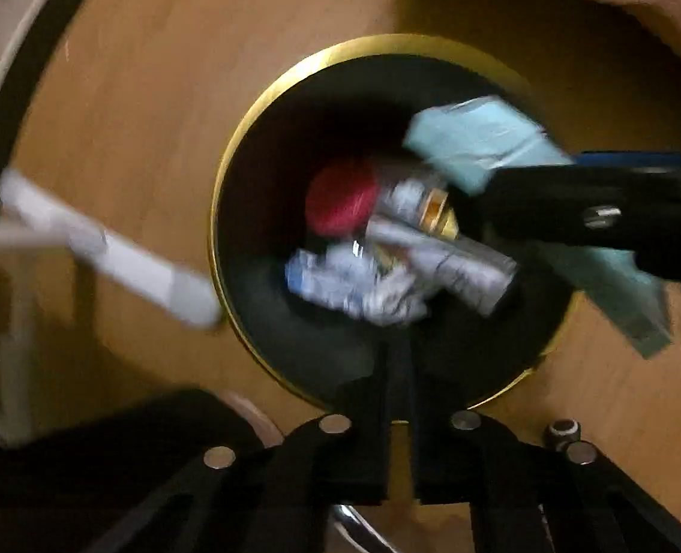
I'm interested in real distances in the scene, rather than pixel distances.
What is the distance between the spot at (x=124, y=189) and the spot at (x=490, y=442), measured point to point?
Approx. 34.2 centimetres.
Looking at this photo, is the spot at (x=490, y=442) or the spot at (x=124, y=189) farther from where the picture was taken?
The spot at (x=124, y=189).
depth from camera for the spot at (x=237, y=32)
Approx. 26.4 centimetres.
